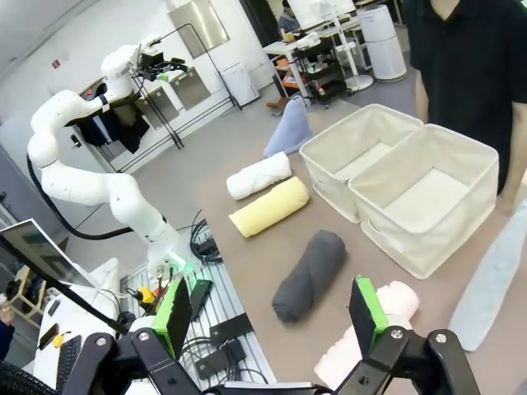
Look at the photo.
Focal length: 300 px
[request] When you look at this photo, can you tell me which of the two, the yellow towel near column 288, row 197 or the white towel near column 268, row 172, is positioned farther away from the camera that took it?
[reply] The white towel.
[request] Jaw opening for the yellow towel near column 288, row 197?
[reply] ~8.0 cm.
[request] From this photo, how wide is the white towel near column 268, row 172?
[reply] ~8.2 cm.
